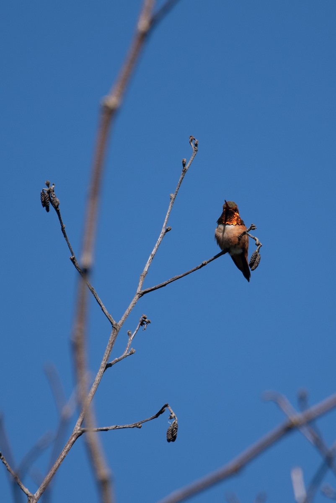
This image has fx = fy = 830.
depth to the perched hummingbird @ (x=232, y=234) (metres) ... 0.675
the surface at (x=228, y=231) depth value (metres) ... 0.679
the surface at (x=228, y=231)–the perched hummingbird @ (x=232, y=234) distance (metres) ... 0.006
